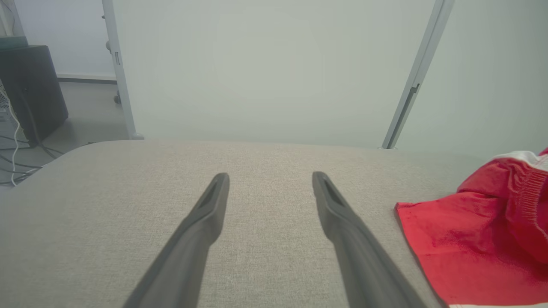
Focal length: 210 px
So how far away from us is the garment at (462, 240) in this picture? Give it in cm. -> 25.1 centimeters.
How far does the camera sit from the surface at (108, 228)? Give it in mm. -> 230 millimeters.
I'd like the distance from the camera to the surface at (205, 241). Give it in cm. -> 7.3 centimeters.
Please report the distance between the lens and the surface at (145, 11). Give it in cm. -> 57.4 centimeters.
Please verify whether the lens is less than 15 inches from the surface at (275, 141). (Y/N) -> N.
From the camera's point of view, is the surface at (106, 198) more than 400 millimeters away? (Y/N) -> N.
